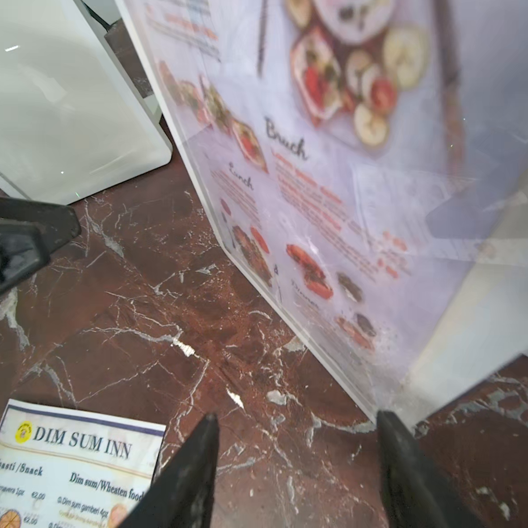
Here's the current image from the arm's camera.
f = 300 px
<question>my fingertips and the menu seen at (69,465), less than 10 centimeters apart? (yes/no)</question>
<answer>no</answer>
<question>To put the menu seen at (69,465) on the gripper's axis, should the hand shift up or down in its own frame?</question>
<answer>down</answer>
